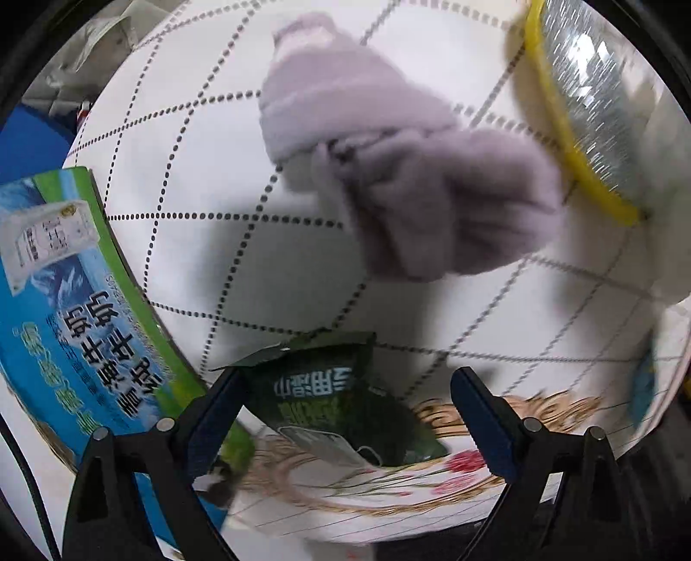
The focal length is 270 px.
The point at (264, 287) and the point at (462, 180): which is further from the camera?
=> point at (264, 287)
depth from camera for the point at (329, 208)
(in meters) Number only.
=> 0.075
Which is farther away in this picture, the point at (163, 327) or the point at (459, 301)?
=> point at (163, 327)
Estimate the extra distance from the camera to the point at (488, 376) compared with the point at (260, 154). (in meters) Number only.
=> 0.025
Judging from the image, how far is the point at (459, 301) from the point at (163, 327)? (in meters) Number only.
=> 0.128
